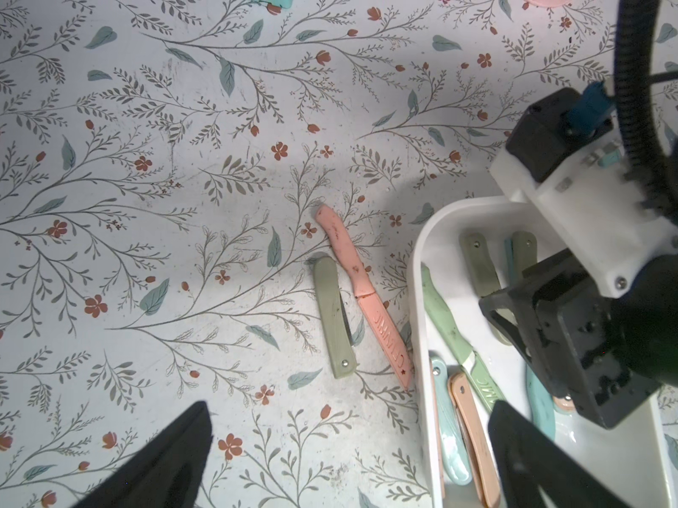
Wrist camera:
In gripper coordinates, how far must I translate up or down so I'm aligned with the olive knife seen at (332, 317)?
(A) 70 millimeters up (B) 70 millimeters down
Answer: (B) 70 millimeters down
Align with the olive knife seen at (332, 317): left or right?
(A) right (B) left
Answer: (B) left
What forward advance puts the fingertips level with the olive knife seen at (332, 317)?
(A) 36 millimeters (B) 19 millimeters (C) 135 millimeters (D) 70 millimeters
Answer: (C) 135 millimeters
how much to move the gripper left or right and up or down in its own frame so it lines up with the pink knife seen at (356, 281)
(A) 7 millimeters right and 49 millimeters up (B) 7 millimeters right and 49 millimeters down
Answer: (B) 7 millimeters right and 49 millimeters down
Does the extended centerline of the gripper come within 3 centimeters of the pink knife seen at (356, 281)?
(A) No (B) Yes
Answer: (A) No
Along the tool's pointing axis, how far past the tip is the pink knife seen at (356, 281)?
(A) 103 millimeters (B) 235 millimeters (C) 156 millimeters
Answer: (C) 156 millimeters
